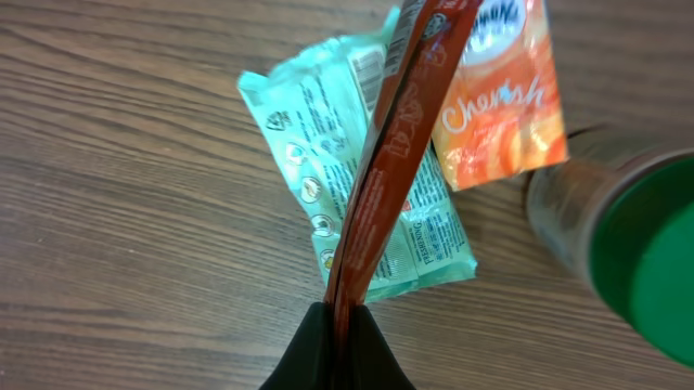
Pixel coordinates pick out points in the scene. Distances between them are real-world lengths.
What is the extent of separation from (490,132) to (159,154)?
0.557 ft

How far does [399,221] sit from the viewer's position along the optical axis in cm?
16.5

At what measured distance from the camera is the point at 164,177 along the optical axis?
0.647 ft

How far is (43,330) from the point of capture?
0.799 feet

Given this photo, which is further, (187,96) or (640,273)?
(187,96)

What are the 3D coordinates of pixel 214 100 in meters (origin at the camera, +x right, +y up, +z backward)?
(-0.067, 0.048, -0.181)

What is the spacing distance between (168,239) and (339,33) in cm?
15.3

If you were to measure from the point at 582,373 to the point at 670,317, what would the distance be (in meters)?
0.136

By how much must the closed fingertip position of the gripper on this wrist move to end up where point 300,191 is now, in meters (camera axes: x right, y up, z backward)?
(-0.021, 0.036, -0.075)

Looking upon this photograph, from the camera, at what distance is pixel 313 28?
16.6 centimetres

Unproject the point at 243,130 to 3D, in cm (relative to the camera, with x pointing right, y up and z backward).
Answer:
(-5.3, 3.3, -18.4)

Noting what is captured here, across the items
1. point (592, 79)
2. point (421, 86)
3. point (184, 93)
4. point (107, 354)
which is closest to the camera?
point (421, 86)

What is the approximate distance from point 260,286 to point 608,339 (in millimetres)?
205

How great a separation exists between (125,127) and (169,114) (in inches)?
1.10

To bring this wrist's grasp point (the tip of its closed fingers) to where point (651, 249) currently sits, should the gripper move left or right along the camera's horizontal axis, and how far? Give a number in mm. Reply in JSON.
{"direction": "right", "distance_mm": 88}

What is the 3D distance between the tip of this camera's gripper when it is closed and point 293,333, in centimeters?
14.1

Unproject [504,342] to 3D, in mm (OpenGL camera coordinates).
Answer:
(96, -89, -208)

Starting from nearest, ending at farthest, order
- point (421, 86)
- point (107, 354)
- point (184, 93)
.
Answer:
1. point (421, 86)
2. point (184, 93)
3. point (107, 354)

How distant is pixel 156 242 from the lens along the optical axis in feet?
0.693

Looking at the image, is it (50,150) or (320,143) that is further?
(50,150)

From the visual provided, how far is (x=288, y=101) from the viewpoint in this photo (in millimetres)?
159

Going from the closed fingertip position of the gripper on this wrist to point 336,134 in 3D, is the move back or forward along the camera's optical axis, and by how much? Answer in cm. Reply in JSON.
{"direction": "forward", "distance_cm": 6.4}

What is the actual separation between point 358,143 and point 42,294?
0.239 meters

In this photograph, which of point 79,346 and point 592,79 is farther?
point 79,346

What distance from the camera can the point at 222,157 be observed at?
190 millimetres

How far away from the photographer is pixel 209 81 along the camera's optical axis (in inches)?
7.02

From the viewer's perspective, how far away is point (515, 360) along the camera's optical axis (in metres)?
0.210
